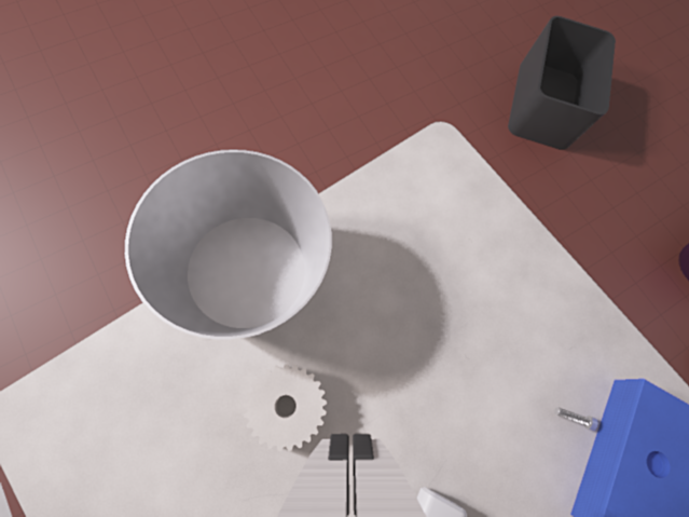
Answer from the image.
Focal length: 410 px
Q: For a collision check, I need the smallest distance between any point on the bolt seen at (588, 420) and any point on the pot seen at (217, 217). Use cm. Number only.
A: 19.1
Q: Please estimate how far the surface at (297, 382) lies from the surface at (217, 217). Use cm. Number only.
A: 13.0
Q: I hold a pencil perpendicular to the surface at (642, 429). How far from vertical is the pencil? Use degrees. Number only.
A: 0
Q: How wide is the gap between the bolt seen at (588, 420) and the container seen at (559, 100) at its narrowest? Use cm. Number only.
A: 21.8
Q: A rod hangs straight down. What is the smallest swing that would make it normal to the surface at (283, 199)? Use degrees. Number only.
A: 77
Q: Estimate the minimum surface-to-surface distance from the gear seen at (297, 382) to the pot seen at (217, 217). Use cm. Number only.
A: 2.4
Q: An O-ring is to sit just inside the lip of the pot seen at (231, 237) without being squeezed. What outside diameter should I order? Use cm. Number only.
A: 11.1
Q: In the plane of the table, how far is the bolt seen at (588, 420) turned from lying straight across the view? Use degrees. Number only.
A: 19
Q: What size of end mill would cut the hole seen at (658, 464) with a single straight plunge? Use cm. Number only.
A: 1.6
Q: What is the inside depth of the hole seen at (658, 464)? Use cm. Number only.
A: 0.6
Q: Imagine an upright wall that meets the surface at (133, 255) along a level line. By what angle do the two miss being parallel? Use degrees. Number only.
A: 9
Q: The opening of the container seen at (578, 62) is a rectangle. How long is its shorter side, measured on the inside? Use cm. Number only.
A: 5.4
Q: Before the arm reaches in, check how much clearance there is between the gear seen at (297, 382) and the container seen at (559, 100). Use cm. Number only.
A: 26.9
